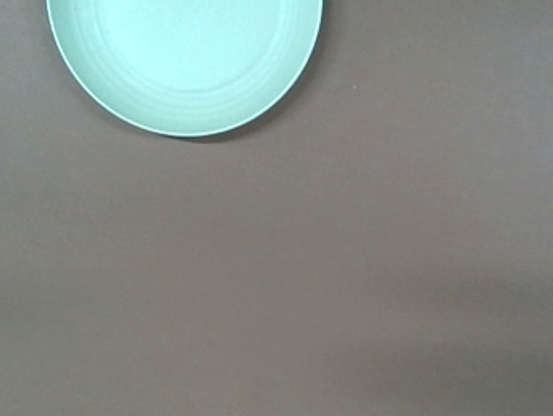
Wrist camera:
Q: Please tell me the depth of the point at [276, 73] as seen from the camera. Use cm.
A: 53.3 cm.
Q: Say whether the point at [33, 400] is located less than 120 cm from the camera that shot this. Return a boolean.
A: True
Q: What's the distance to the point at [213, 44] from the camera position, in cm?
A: 54.1 cm.
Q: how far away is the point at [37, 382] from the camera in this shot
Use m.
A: 0.592 m.
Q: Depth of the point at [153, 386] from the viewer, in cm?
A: 58.7 cm.
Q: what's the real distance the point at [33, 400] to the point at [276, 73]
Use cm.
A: 38.2 cm.
